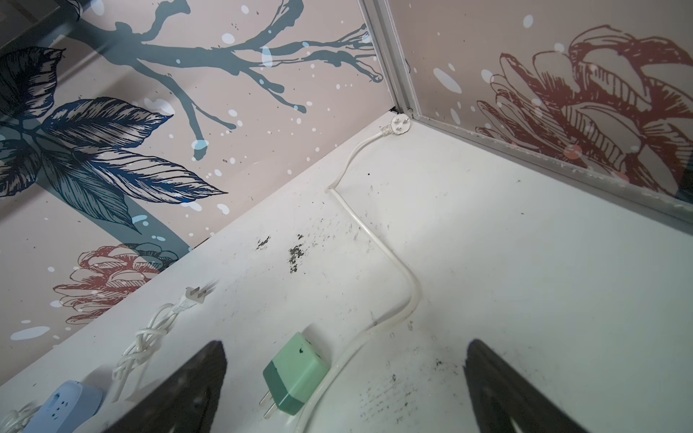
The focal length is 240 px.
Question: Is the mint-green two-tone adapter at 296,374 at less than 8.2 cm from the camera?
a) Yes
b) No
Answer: b) No

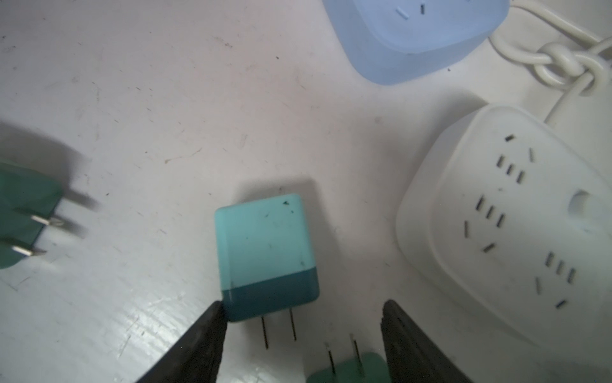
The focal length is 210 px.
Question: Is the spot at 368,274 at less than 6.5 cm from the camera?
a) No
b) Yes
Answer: a) No

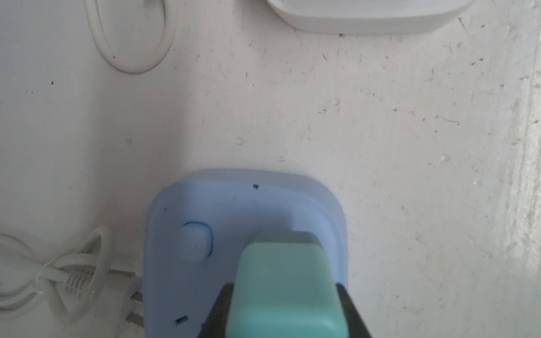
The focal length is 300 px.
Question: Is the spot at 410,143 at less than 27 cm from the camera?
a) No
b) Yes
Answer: b) Yes

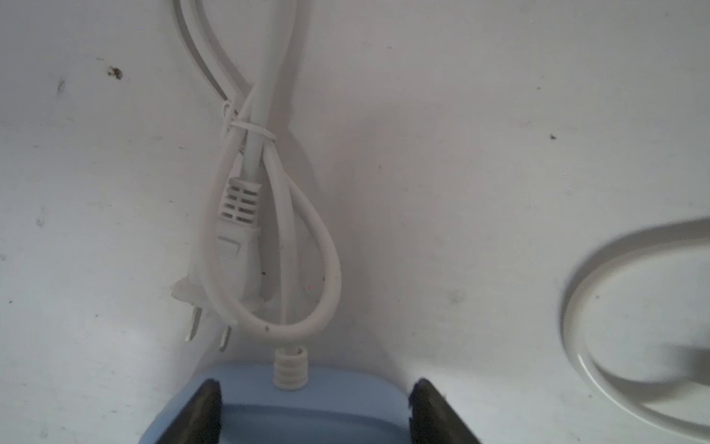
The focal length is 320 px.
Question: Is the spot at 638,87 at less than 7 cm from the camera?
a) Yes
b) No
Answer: b) No

